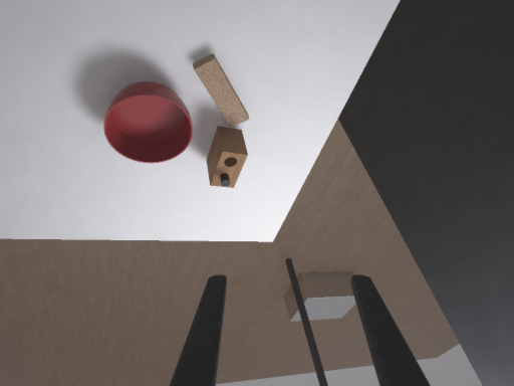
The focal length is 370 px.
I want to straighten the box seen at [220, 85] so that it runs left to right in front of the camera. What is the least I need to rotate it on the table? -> 67 deg
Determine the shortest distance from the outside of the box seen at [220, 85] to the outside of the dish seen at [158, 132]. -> 33 mm
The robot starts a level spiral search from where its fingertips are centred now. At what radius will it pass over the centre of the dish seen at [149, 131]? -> 189 mm
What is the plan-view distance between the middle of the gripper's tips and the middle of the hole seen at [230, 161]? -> 223 mm
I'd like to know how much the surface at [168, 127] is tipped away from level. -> 0 deg
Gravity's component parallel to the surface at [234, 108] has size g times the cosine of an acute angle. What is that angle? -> 89 deg
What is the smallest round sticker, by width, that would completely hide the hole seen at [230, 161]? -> 18 mm
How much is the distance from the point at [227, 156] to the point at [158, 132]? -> 102 mm
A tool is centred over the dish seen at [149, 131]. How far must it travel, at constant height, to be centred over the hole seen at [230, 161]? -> 111 mm
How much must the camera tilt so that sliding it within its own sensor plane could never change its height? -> 50 deg
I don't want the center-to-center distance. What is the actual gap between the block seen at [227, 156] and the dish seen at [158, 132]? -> 40 mm
